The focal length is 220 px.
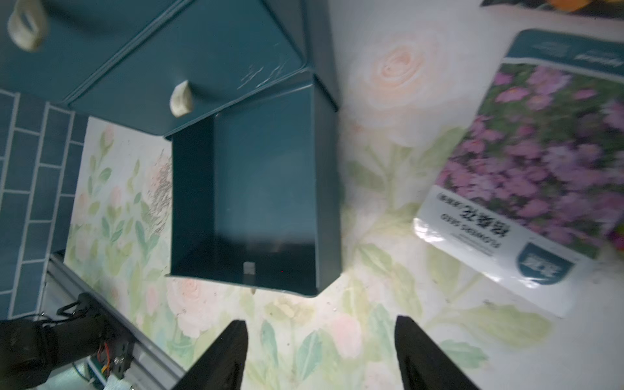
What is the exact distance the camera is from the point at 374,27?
0.226 metres

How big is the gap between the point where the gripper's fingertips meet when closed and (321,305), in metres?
0.146

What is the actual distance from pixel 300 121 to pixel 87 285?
0.564 m

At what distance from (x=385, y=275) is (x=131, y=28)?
0.800 ft

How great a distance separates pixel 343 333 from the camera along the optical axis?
220 mm

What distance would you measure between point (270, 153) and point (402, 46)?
172mm

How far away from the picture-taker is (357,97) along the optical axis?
0.229m

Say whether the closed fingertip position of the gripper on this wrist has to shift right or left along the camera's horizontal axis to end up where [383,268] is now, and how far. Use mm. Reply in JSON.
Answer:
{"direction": "right", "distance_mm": 64}

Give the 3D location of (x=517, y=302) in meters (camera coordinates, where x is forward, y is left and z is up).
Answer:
(0.166, -0.154, -0.071)

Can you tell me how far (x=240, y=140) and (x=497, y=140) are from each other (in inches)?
10.53

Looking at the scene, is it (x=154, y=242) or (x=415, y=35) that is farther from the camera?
(x=154, y=242)

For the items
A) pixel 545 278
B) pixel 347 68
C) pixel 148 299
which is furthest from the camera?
pixel 148 299

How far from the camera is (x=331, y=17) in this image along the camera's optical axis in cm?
24.7

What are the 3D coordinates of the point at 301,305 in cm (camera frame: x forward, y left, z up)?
(24.2, 1.5, -10.6)

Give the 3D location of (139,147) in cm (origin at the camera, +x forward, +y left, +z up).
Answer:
(40.7, 32.5, 9.4)

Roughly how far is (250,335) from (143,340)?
0.234 metres

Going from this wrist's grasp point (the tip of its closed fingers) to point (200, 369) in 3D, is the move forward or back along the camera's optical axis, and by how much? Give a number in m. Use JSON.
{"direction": "back", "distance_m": 0.029}

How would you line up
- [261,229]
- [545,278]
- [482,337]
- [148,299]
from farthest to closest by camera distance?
[148,299]
[261,229]
[482,337]
[545,278]

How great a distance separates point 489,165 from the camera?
17.2 cm

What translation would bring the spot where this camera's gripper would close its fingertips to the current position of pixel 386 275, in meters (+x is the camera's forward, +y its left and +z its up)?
(0.111, -0.067, -0.014)

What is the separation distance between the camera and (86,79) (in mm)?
151

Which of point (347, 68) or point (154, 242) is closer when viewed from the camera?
point (347, 68)

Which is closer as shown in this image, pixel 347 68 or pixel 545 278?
pixel 545 278

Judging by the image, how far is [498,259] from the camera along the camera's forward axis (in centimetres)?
16.6

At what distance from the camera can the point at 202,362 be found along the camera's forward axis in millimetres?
69

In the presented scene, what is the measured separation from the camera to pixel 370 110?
0.222 m

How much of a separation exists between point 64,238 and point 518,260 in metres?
0.885
